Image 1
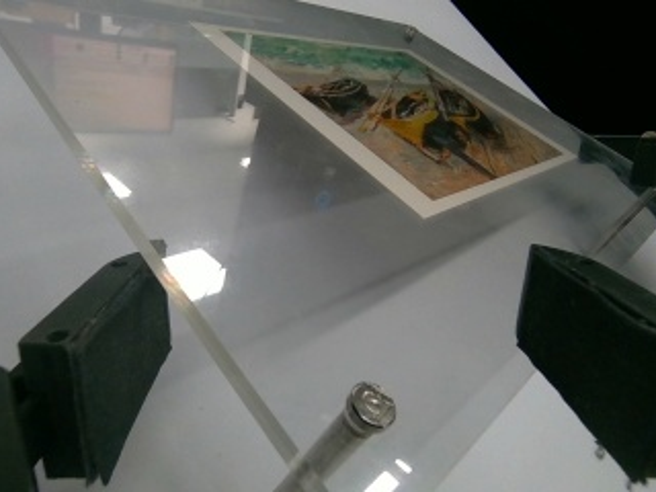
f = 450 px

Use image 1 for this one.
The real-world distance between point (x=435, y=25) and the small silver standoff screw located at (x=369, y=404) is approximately 493 mm.
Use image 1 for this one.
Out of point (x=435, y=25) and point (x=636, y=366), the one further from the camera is point (x=435, y=25).
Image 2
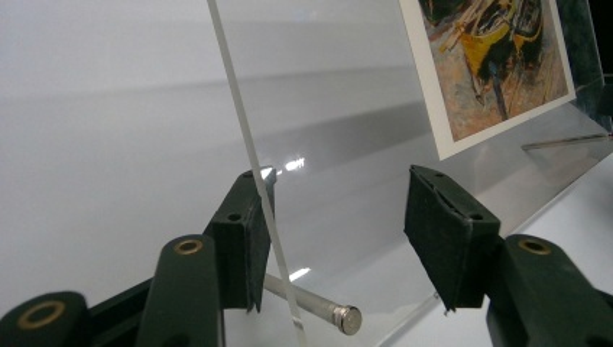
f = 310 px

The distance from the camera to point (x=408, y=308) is 161 mm.
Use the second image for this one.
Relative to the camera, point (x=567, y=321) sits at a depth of 50 mm.
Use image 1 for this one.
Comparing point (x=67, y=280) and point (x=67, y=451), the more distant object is point (x=67, y=280).
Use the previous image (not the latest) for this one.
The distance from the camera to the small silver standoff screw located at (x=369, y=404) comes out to 63 mm.
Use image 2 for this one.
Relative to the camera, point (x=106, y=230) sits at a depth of 134 mm.
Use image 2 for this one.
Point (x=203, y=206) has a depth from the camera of 157 mm.
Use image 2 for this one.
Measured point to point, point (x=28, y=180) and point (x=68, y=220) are 28 mm apart.
